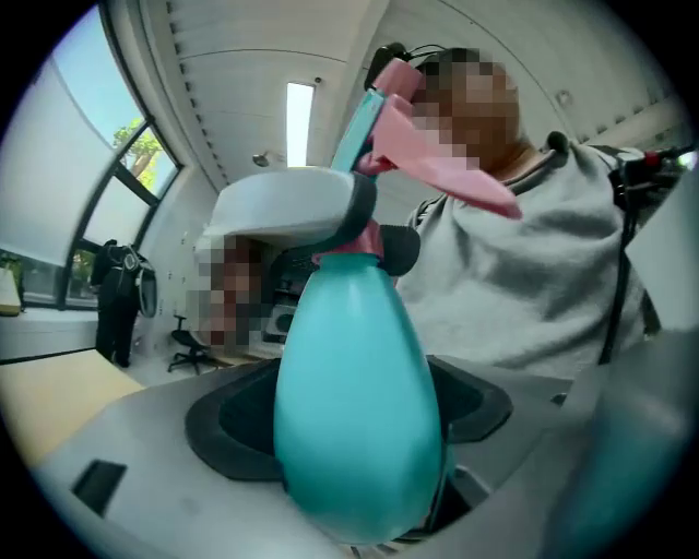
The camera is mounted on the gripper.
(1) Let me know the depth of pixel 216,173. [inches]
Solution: 78.7 in
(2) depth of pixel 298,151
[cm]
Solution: 129.1 cm
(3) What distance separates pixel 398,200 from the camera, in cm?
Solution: 217.5 cm
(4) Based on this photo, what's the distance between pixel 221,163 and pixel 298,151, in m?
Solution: 1.786 m
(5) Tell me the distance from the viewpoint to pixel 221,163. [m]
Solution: 1.882 m
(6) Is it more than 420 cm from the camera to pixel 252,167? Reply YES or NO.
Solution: NO
